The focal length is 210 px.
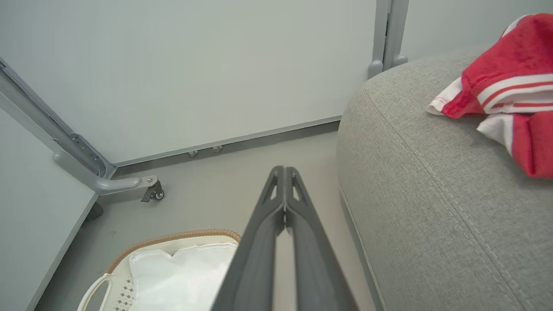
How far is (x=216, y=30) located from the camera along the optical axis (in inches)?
20.18

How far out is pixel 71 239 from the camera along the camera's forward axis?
577 millimetres

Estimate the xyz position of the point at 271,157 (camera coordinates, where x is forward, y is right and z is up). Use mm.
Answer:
(748, -16, -10)

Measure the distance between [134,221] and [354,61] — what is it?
0.836 meters

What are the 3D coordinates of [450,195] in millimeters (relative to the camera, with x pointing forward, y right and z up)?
(186, 157, -37)

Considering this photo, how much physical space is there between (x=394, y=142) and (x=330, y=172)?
399 millimetres

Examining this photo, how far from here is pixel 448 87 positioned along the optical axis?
24.1cm

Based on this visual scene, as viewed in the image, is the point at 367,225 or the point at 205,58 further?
the point at 205,58

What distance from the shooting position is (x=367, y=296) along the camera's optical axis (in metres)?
0.411

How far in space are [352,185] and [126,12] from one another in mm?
618

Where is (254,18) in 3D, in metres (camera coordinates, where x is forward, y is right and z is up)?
(0.500, -0.052, 0.326)

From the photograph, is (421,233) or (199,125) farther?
(199,125)

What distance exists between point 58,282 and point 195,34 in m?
0.800

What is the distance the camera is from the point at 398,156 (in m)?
0.243

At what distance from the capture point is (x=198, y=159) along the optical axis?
2.703 feet

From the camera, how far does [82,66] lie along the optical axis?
0.540 meters

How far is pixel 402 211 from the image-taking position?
0.223 meters

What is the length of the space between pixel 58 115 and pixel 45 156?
0.516 ft

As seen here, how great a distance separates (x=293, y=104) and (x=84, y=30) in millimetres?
567

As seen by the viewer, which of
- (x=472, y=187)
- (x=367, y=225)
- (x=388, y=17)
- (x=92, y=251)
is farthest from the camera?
(x=92, y=251)

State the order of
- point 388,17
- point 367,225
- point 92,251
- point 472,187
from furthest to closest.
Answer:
point 92,251
point 388,17
point 367,225
point 472,187

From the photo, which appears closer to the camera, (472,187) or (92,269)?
(472,187)

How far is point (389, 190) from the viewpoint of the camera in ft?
0.799
